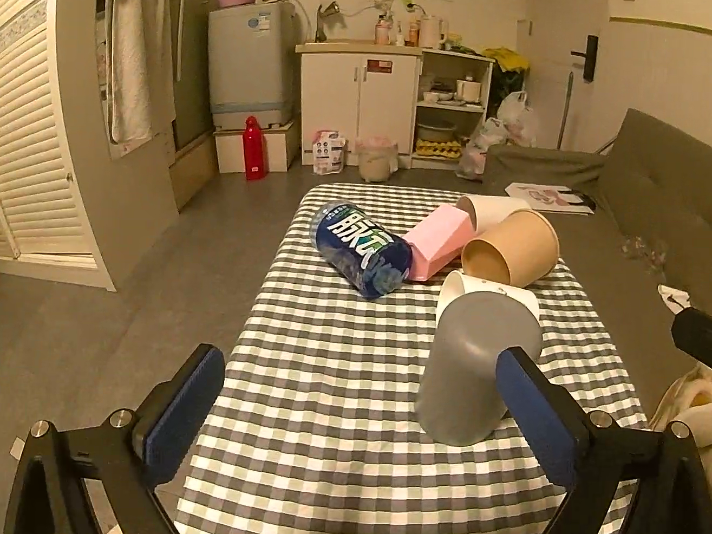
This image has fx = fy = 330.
Query: Does the pink box at 445,231 span more than 3.2 centimeters in width? (Y/N)
Result: Y
Query: Does the blue bottle have a width smaller than 10 centimeters? (Y/N)
Result: Y
Query: So if the blue bottle at 372,258 were to go to where the pink box at 445,231 is, what's that move in the camera's left/right, up/down and forward/back? Roughly is fine.
Result: right 9 centimeters, then up 3 centimeters, then forward 6 centimeters
Query: What should the robot do to move the white cup at 463,282 to where the blue bottle at 372,258 is? Give the distances along the camera's left/right, up/down and forward/back. Roughly is fine.
Result: left 8 centimeters, then up 2 centimeters, then forward 3 centimeters
